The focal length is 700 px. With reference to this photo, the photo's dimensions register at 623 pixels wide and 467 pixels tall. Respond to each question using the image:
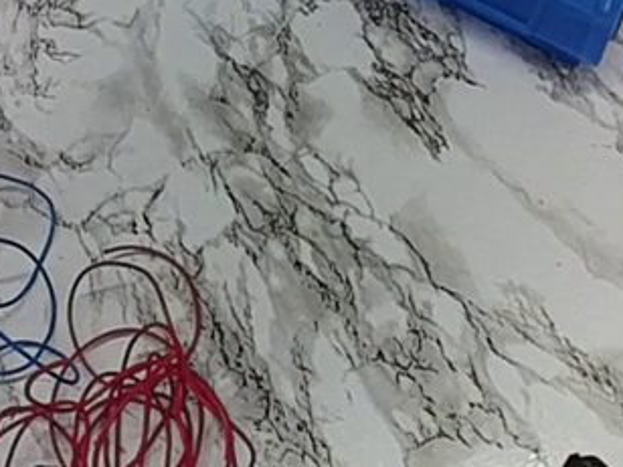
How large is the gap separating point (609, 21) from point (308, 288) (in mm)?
196

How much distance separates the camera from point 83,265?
30.3cm

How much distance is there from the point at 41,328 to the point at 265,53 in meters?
0.19

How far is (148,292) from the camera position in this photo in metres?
0.30

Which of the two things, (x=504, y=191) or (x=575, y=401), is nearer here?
(x=575, y=401)

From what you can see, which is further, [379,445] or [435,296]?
[435,296]

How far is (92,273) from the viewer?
30.2 centimetres

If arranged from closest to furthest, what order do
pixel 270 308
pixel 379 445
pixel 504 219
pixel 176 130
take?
pixel 379 445
pixel 270 308
pixel 504 219
pixel 176 130

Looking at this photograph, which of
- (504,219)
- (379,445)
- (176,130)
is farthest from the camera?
(176,130)

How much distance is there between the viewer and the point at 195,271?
0.995ft

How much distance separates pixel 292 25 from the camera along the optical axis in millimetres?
383

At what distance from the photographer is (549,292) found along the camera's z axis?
30.1 cm

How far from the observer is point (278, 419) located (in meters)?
0.27

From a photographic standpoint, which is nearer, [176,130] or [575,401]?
[575,401]

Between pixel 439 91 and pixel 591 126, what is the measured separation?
8.5 centimetres

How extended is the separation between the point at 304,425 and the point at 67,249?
0.13 m

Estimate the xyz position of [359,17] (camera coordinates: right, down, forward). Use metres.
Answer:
(0.028, -0.124, 0.388)

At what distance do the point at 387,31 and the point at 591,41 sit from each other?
0.12 m

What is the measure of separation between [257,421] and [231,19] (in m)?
0.23

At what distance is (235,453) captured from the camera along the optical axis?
26.3 cm

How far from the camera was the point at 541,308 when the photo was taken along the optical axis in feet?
0.97

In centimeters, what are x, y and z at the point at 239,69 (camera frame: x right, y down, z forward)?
(-3.9, -8.7, 36.5)

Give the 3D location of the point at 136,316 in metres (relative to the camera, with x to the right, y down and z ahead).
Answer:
(-0.075, 0.036, 0.292)
